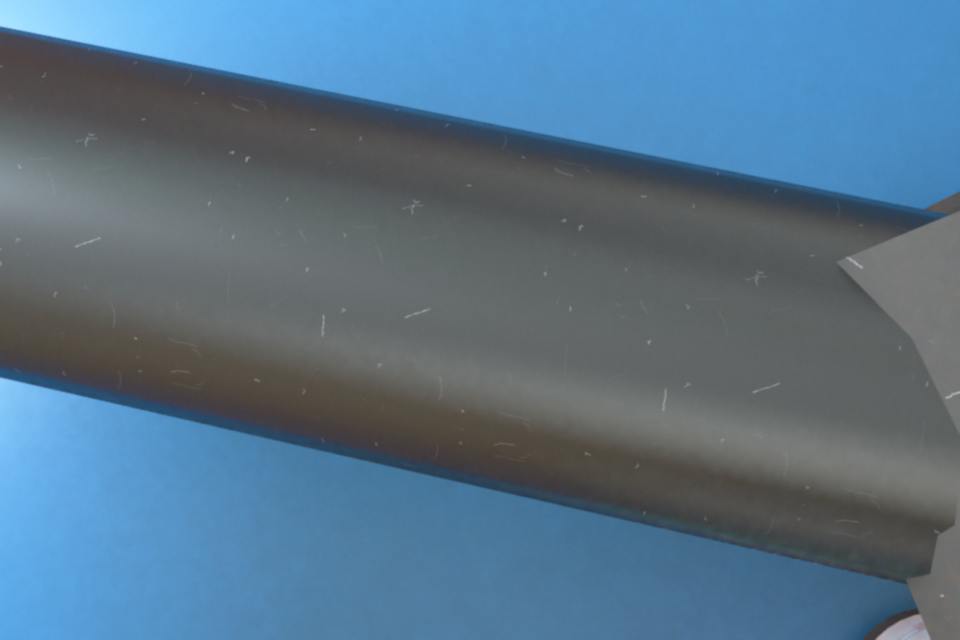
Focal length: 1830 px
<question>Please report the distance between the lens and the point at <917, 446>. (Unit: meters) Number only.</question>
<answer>0.295</answer>
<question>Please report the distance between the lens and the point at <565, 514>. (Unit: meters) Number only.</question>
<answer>0.618</answer>
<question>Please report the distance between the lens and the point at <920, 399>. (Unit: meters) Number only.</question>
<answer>0.295</answer>
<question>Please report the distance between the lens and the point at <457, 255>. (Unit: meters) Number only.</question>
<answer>0.306</answer>
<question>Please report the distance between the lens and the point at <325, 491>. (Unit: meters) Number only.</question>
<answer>0.620</answer>
